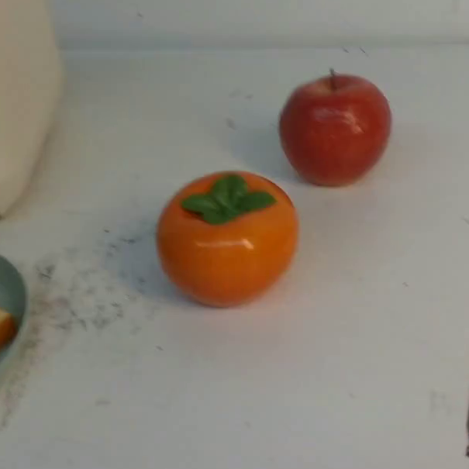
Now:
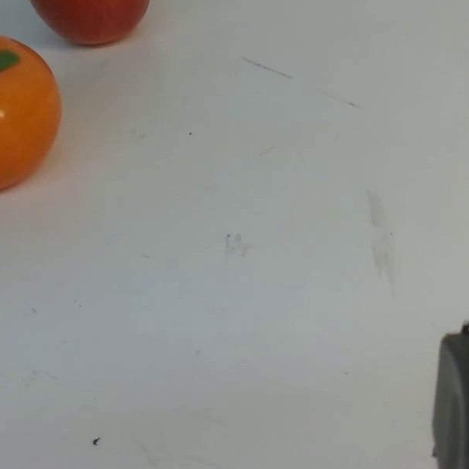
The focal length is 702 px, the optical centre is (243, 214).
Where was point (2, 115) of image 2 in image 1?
[252, 246]
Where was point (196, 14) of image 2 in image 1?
[424, 172]
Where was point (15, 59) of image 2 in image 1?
[271, 200]
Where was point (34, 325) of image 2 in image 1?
[248, 444]
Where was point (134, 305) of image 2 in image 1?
[341, 448]
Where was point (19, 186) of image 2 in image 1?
[248, 307]
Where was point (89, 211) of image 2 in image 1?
[307, 344]
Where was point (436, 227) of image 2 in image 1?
out of view
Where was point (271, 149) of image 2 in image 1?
out of view
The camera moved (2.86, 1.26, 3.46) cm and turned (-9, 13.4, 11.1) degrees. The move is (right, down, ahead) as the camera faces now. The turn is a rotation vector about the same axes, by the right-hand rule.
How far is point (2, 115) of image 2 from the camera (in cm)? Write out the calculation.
Match in image 1: (252, 246)
Lens distortion: small
Without the rotation = (252, 246) rotated by (9, -13.4, -11.1) degrees = (81, 149)
Shift in x = 81 − 2 = 79 px
Pixels from centre = 81 − 243 = -162 px
Depth = (focal length × move right − pixels from centre × move ahead) ÷ shift = (702 × 2.86 − (-162) × 3.46) ÷ 79 = (2007.72 − (-560.52)) ÷ 79 = 2568.24 ÷ 79 = 32.5 cm
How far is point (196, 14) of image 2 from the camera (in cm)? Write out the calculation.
Match in image 1: (424, 172)
Lens distortion: small
Without the rotation = (424, 172) rotated by (9, -13.4, -11.1) degrees = (237, 44)
Shift in x = 237 − 196 = 41 px
Pixels from centre = 237 − 243 = -6 px
Depth = (focal length × move right − pixels from centre × move ahead) ÷ shift = (702 × 2.86 − (-6) × 3.46) ÷ 41 = (2007.72 − (-20.76)) ÷ 41 = 2028.48 ÷ 41 = 49.5 cm
